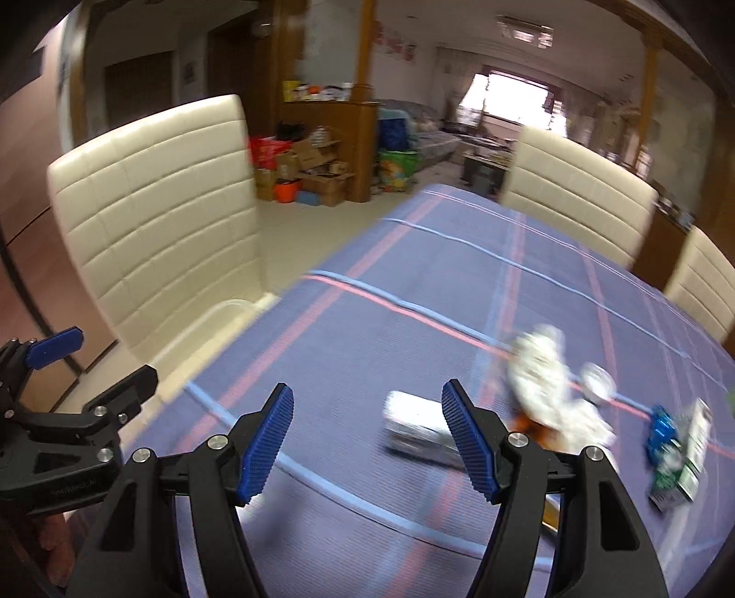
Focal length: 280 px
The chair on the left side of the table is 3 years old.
How far does the point at 534,104 lie from the point of view of this shot, in inches? Answer in JSON. Answer: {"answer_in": 141.9}
Give me the depth of the spot seen at 547,387. (in inches) Answer in JSON. Answer: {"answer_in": 6.5}
Is the spot seen at 414,428 or is the blue checked tablecloth seen at 368,331 the farther one from the camera? Answer in JSON. Answer: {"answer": "blue checked tablecloth"}
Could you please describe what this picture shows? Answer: Black gripper fingers with blue pads reach over a table covered with a checked cloth and scattered small items, with padded chairs around it and a living area behind.
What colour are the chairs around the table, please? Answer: The chairs are cream-coloured.
What is the depth value of the point at 468,182, in inches? Answer in JSON. Answer: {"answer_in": 114.9}
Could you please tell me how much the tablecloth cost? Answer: Sorry, the photo can't show that.
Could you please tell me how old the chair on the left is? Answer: 3 years old.
